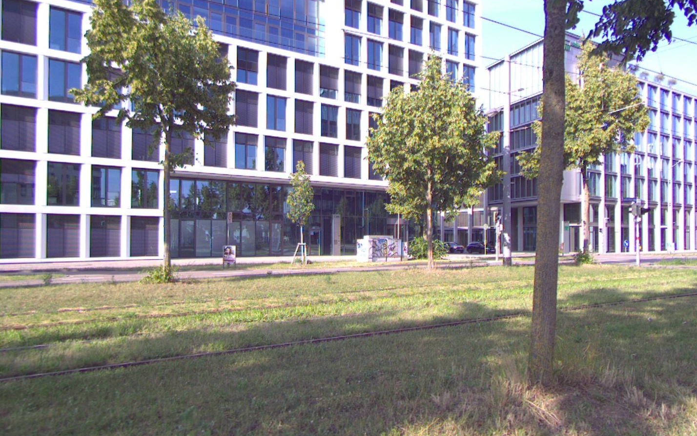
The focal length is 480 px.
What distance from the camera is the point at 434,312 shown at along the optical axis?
843 cm

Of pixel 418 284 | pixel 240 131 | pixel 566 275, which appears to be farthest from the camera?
pixel 240 131

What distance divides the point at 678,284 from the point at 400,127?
30.8 ft

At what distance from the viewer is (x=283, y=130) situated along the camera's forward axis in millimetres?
41217

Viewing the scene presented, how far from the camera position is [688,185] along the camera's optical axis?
85.2 m

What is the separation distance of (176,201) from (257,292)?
29120mm

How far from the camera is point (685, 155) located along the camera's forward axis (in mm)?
85269

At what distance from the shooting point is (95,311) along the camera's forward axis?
8.13 metres

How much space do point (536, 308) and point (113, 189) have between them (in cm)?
3507

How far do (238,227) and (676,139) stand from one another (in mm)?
76296

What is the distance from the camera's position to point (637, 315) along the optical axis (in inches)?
346

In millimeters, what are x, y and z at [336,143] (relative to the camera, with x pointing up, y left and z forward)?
(6611, 1194, 44577)

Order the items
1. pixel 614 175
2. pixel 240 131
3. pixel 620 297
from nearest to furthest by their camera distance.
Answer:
pixel 620 297 < pixel 240 131 < pixel 614 175

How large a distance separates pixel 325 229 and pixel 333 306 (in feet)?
123

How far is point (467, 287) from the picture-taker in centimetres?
1215

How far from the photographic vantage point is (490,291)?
37.9ft

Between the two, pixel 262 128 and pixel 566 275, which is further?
pixel 262 128

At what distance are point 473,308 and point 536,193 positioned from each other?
5442 millimetres

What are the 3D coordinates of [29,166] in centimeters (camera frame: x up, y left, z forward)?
(330, 2133, 3048)

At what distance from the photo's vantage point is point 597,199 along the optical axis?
6947cm

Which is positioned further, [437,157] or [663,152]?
[663,152]

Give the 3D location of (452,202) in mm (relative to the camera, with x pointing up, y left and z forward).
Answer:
(576, -4043, 19445)

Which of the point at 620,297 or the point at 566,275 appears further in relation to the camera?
the point at 566,275
